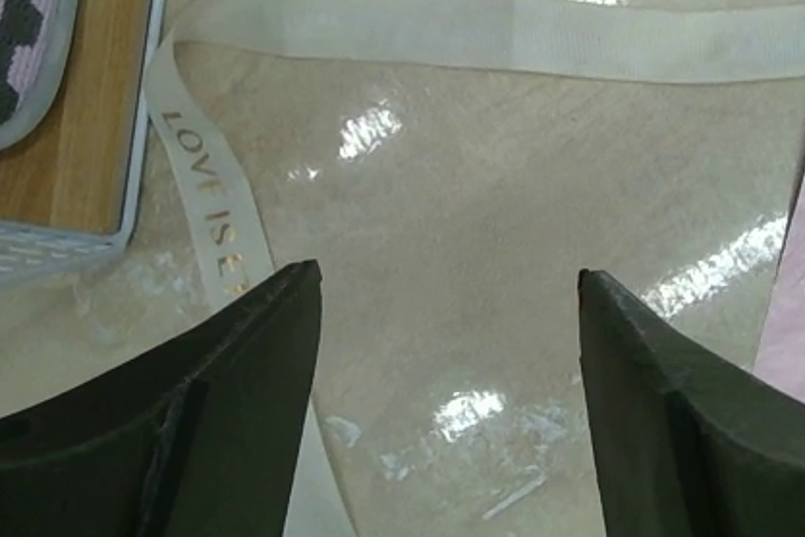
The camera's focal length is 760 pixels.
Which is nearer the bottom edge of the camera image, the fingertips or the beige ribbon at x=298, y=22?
The fingertips
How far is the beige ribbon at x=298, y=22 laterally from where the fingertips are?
Left by 5.6 centimetres
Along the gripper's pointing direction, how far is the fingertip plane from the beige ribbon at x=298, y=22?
12.4 centimetres
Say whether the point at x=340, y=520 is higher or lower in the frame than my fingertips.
Lower
